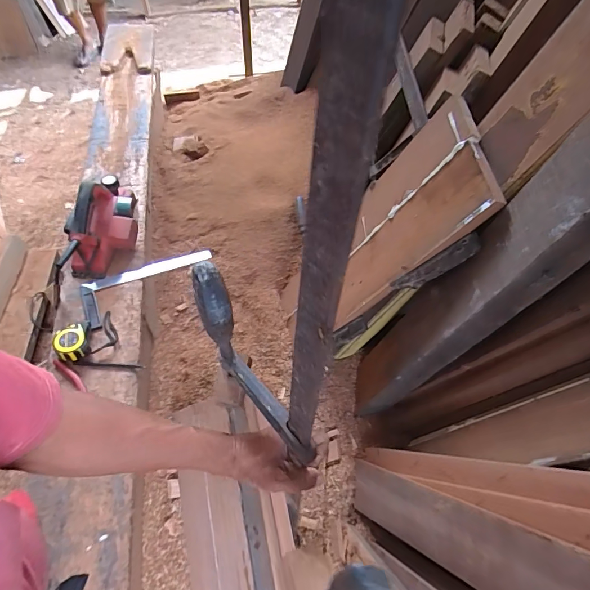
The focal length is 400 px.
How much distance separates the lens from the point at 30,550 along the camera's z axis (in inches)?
21.44

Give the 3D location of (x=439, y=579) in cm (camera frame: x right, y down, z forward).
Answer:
(24.5, 48.2, 67.4)

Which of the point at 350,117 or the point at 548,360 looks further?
the point at 548,360

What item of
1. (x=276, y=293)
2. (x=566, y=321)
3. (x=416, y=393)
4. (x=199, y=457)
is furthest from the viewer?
(x=276, y=293)

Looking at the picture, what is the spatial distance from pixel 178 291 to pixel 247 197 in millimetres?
383

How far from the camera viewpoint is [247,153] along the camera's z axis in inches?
55.85

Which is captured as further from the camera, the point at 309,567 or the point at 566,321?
the point at 566,321

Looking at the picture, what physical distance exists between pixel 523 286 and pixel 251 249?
0.835 m

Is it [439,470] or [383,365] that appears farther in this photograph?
[383,365]

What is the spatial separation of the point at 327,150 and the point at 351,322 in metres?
0.745

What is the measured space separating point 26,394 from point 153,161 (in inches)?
49.71

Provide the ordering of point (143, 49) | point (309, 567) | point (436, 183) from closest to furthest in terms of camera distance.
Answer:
point (309, 567)
point (436, 183)
point (143, 49)

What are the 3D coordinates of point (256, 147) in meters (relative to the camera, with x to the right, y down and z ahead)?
(-0.139, -0.532, 1.435)

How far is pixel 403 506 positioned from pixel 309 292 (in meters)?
0.685

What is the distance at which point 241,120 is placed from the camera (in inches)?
65.52

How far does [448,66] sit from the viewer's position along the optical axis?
79.5 cm

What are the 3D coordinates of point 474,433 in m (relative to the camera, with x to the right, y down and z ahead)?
(0.313, 0.242, 0.696)

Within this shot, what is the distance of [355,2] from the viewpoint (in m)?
0.122

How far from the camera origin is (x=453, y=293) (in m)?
0.692

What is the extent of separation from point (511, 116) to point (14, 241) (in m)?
1.820

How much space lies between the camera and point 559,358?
55.0cm

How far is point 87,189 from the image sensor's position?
884mm

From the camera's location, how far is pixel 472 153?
61.1cm
